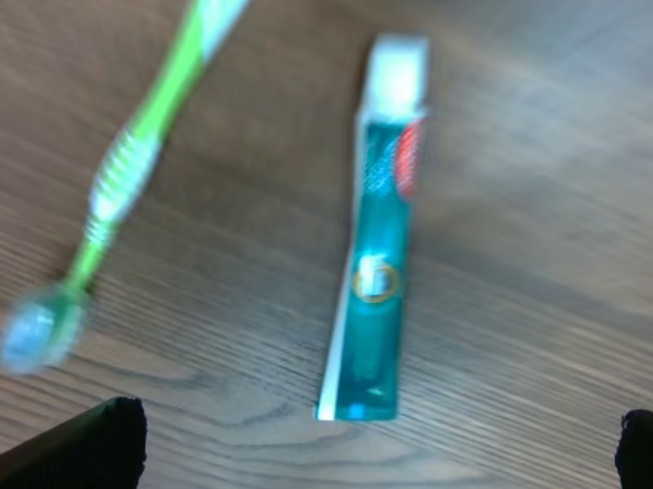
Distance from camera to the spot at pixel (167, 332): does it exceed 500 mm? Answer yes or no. No.
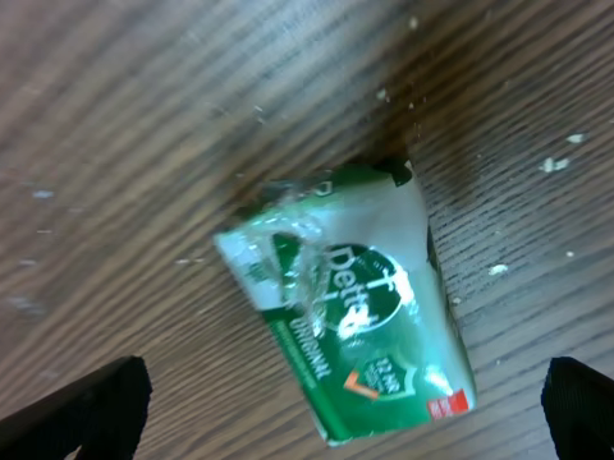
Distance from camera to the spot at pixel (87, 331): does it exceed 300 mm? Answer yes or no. No.
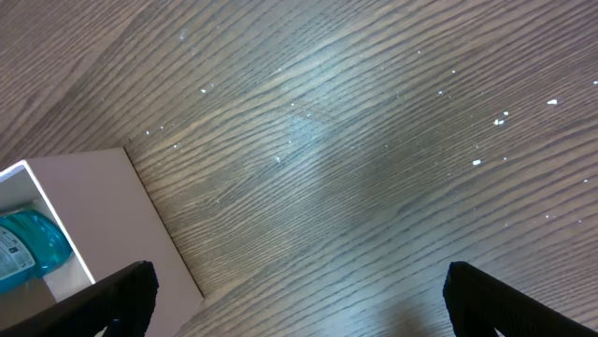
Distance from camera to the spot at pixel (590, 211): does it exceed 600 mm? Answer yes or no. No.
